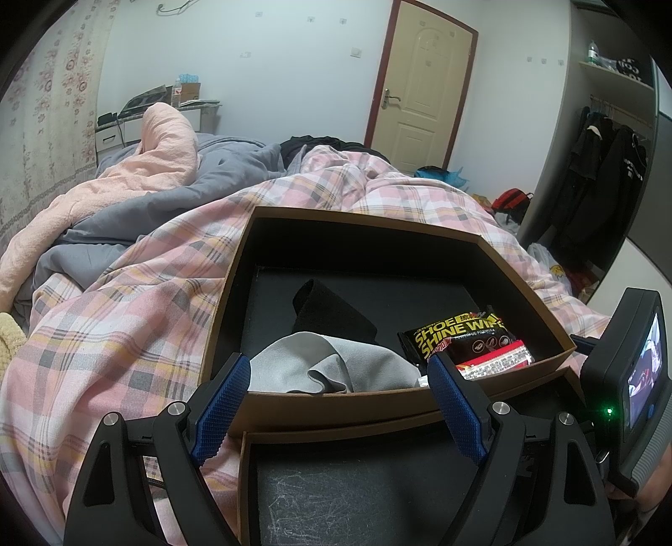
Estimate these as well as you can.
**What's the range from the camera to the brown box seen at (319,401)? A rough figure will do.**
I'd estimate 12 centimeters.

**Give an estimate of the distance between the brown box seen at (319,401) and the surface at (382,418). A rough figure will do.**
Estimated: 5 centimeters.

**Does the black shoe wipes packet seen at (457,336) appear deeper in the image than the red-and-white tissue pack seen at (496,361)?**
Yes

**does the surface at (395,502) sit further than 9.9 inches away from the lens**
No

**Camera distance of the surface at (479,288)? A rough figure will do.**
Roughly 34 centimeters.

